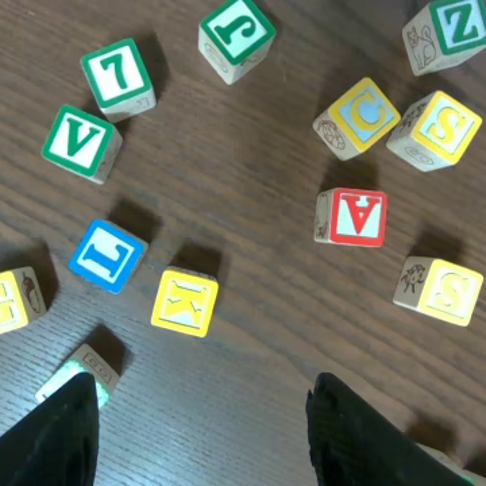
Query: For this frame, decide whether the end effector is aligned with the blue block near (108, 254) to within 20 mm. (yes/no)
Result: no
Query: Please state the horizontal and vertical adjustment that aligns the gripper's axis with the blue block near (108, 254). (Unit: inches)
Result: left 1.8, down 1.3
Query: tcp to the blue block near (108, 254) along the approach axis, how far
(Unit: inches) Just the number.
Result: 5.1
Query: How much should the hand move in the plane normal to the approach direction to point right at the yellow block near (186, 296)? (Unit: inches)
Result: left 0.3, down 2.1
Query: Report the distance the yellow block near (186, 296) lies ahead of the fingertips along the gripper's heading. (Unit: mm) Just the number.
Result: 122
